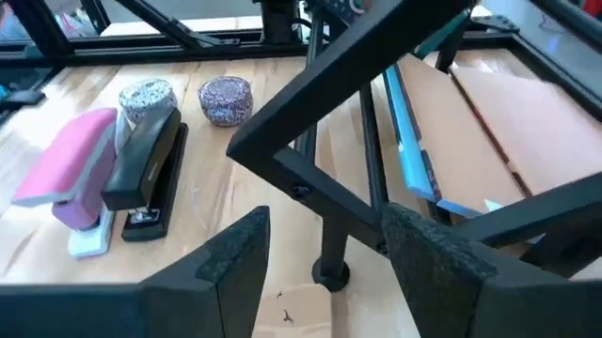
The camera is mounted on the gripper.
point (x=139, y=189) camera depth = 23.8 centimetres.
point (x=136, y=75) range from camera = 47.4 centimetres.
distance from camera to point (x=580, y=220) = 16.3 centimetres.
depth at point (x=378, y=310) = 21.7 centimetres.
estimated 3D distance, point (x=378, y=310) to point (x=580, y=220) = 13.2 centimetres.
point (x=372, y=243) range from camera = 18.4 centimetres.
